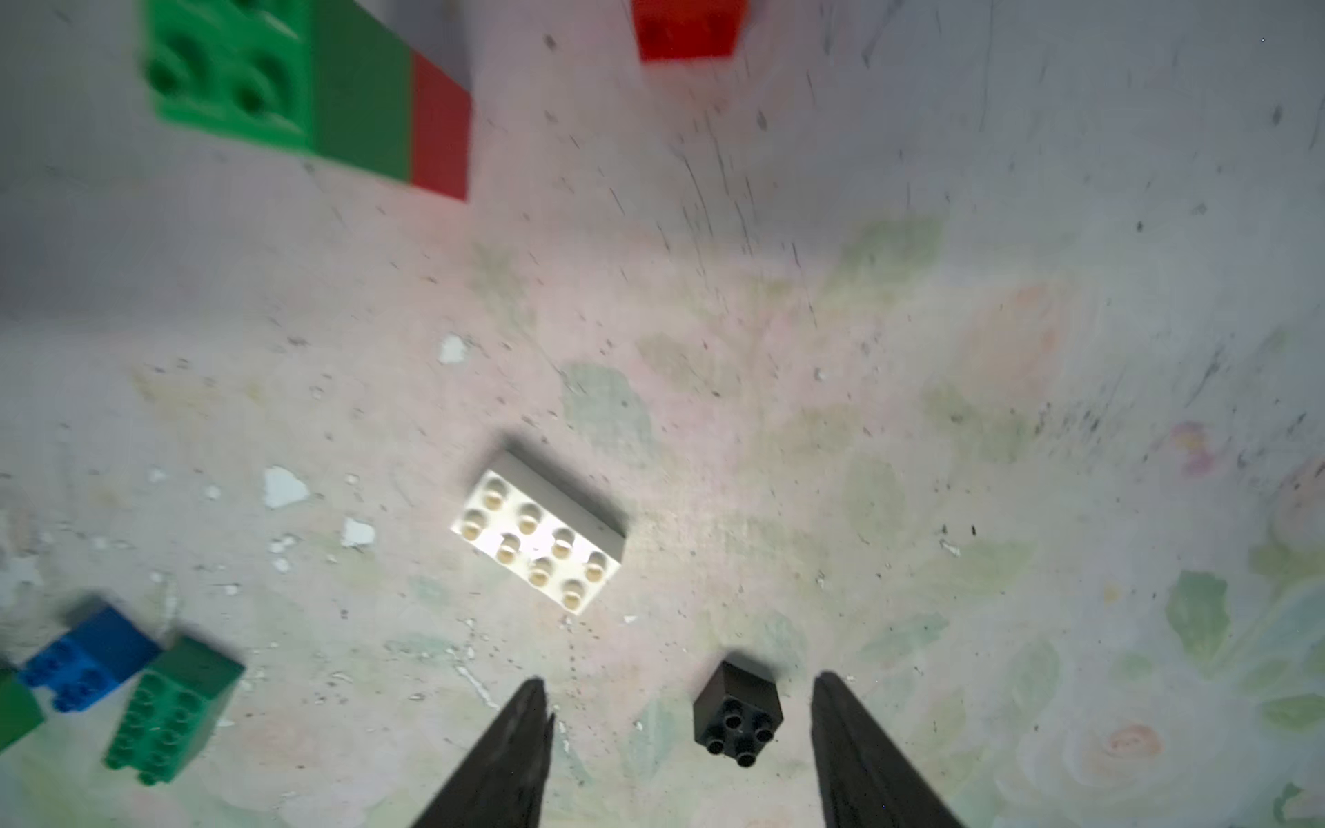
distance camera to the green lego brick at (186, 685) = 217 mm
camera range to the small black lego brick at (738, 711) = 215 mm
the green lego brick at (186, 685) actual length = 69 mm
